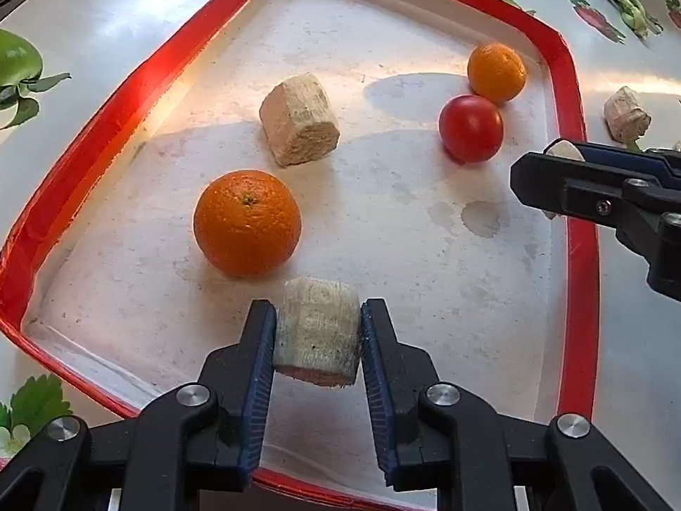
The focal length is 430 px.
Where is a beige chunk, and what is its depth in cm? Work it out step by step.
Location: (301, 120)
Edge pixels: (285, 79), (311, 160)
Size in pixels = sqrt((311 - 285)^2 + (160 - 79)^2) = 85 px
Physical size: about 3.6 cm
Distance = focal length * physical size / size in pixels = 430 * 3.6 / 85 = 18.2 cm
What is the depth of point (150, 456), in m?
0.06
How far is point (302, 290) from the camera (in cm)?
11.5
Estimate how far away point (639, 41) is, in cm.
38.3
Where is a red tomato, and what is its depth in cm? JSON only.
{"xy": [470, 128], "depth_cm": 18.7}
